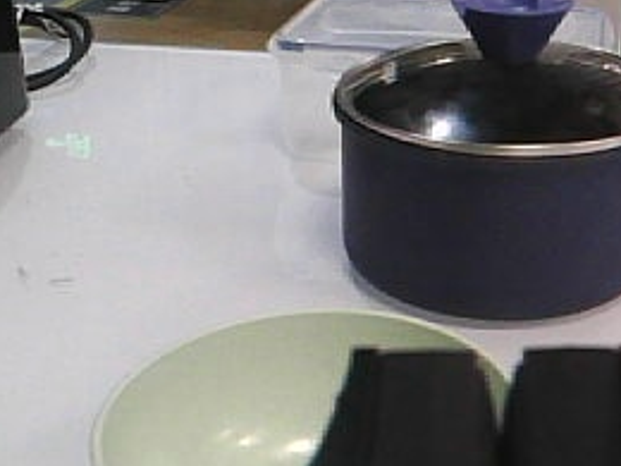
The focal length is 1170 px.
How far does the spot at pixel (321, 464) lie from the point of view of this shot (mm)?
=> I'd say 98 mm.
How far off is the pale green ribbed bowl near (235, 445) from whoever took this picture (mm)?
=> The camera is 479 mm from the pale green ribbed bowl near (235, 445).
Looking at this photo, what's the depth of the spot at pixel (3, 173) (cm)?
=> Depth: 72.8 cm.
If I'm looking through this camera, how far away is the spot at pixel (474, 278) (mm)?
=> About 540 mm.
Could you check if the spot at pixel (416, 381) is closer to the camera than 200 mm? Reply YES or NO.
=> YES.
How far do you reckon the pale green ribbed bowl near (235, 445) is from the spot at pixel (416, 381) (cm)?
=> 37.9 cm or so.
